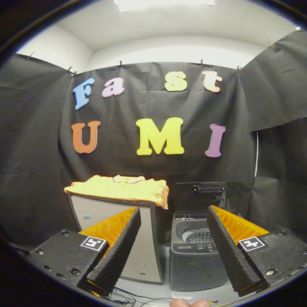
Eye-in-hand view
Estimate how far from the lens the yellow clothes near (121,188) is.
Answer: roughly 53.6 cm
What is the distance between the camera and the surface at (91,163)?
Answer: roughly 113.8 cm
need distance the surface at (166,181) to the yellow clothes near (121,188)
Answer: roughly 58.2 cm
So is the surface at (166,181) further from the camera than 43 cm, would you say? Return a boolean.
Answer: true
